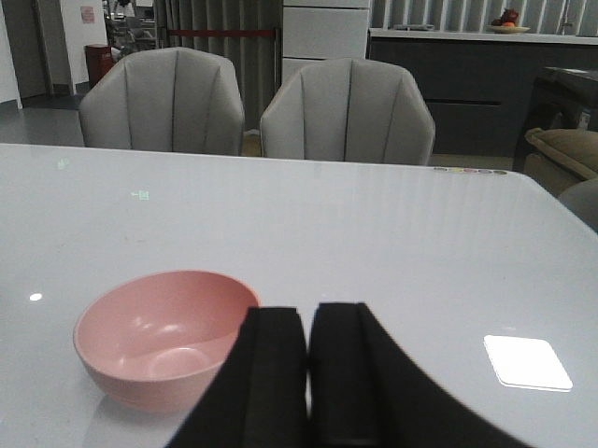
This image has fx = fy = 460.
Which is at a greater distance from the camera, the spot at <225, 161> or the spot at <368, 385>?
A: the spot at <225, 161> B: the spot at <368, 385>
A
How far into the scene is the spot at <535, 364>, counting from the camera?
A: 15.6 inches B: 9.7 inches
A
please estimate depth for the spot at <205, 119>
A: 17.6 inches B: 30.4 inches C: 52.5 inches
C
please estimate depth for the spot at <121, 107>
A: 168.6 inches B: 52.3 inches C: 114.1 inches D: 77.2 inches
B
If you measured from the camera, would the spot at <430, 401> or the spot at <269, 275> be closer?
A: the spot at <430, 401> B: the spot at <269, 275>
A
